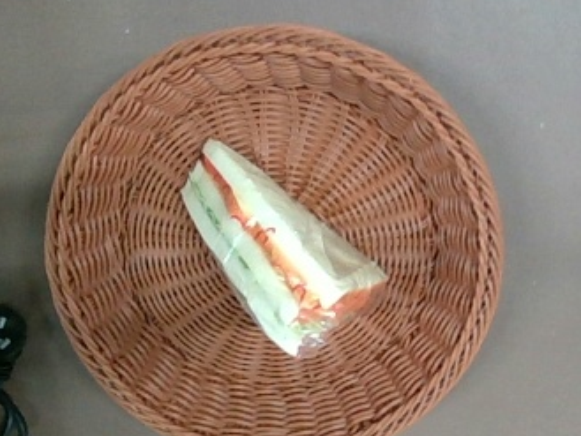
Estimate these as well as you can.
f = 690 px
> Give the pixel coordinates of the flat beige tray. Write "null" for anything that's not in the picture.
null
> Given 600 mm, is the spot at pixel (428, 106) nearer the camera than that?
yes
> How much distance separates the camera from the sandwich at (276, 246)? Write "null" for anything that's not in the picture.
About 397 mm from the camera.
